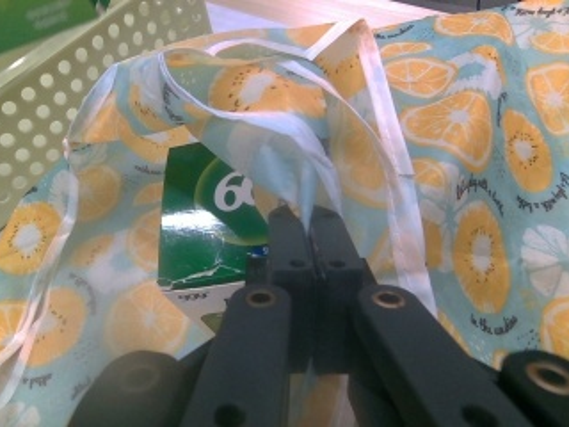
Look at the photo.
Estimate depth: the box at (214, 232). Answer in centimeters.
15.0
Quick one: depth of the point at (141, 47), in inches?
11.6
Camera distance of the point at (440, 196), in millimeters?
189
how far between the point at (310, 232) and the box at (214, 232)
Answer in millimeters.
62
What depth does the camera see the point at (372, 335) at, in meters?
0.064
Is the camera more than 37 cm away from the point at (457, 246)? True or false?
false
